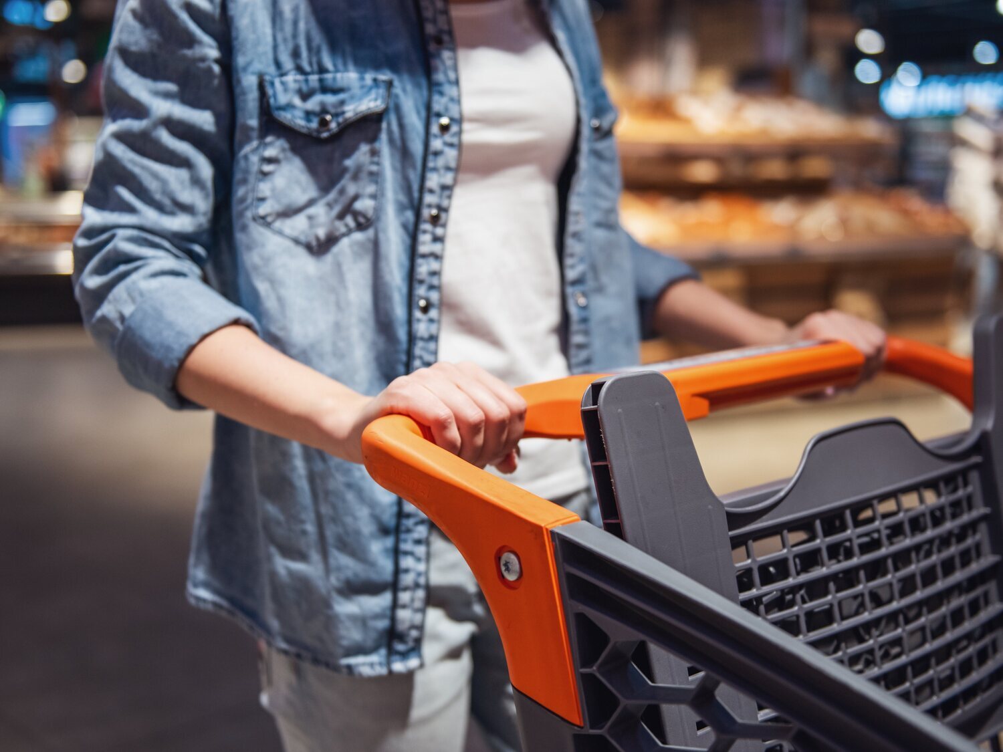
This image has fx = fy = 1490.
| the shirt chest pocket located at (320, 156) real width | 10.3 centimeters |
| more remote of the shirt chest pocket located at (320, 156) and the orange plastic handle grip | the shirt chest pocket |
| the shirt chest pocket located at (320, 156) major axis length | 15.1 centimeters |
